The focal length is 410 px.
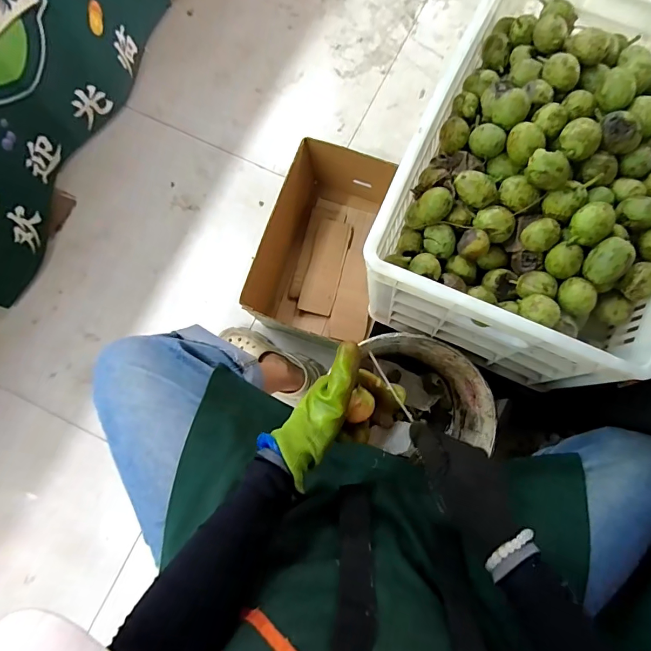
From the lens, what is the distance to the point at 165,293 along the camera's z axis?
109.1 centimetres

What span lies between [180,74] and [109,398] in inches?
40.33

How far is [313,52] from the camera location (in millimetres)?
1200

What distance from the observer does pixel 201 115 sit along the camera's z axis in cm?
117.6

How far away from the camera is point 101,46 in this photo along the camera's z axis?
108.5 cm

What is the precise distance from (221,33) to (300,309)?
84.3 centimetres

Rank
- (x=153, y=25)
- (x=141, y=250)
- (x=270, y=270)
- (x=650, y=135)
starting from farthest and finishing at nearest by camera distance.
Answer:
(x=153, y=25)
(x=141, y=250)
(x=270, y=270)
(x=650, y=135)

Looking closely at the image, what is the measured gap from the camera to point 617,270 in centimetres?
45.5

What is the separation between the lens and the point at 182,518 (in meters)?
0.455

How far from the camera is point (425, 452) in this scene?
0.406 m

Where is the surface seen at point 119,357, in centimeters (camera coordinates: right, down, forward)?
(-26.3, 4.3, 56.6)

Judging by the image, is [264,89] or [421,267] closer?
[421,267]

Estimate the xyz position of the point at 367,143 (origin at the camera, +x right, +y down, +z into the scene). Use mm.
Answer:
(123, -494, 1129)

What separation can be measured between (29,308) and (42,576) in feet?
2.047

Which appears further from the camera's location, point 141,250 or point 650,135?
point 141,250

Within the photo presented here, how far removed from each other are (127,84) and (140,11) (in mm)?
190

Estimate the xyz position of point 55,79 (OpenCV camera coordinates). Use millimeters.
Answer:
(-617, -568, 1040)

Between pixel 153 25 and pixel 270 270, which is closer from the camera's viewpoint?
pixel 270 270

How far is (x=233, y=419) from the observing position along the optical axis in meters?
0.548

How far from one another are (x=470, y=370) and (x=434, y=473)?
329 mm

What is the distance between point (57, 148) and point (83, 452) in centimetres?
76.0

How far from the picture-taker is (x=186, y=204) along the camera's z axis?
113.0 centimetres

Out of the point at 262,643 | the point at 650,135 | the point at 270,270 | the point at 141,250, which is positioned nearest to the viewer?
the point at 262,643
